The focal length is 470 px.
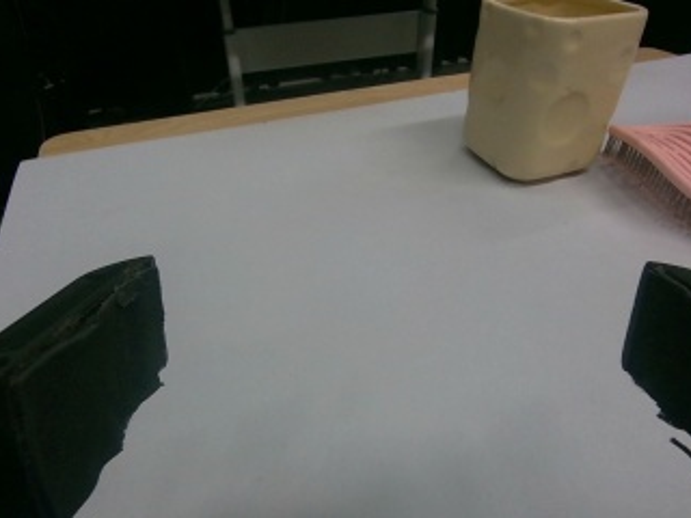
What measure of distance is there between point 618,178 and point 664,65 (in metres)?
0.313

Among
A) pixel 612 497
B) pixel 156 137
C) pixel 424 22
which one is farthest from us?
pixel 424 22

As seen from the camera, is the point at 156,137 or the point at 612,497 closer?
the point at 612,497

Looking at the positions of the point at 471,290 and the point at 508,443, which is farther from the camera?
the point at 471,290

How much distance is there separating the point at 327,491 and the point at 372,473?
18 millimetres

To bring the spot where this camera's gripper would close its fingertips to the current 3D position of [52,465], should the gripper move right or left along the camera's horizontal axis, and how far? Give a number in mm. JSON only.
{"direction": "left", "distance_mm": 49}

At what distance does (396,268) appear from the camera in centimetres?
27.0

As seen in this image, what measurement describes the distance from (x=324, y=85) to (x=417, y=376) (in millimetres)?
2090

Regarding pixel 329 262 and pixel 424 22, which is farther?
pixel 424 22

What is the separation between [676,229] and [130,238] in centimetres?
34.8

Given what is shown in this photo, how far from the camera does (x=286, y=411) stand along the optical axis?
0.200 meters

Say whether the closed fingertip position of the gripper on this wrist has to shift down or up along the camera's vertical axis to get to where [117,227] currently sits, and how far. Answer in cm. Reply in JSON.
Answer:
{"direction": "up", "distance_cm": 2.8}

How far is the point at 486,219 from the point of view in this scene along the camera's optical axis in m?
0.308

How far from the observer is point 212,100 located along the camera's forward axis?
5.957 ft

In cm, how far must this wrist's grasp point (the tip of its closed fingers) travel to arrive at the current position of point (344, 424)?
10.3

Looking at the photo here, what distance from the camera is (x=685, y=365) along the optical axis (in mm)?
75

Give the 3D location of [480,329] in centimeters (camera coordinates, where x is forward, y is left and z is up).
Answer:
(23.4, -6.8, -3.5)

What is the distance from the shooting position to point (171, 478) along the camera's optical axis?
0.178 meters

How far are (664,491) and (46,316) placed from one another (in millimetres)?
207

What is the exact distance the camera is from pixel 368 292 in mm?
256

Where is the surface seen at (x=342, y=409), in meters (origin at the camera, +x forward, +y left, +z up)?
(0.201, 0.001, -0.064)

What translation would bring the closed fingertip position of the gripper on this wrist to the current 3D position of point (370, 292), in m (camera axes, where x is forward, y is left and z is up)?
(0.143, -0.003, -0.011)

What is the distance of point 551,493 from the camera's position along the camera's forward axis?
172mm

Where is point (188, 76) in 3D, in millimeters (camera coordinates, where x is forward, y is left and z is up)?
(1580, 527, 615)

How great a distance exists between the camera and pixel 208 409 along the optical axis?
202 millimetres

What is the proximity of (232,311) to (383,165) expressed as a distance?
0.590 feet

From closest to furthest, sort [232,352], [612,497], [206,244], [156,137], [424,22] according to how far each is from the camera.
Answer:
[612,497]
[232,352]
[206,244]
[156,137]
[424,22]
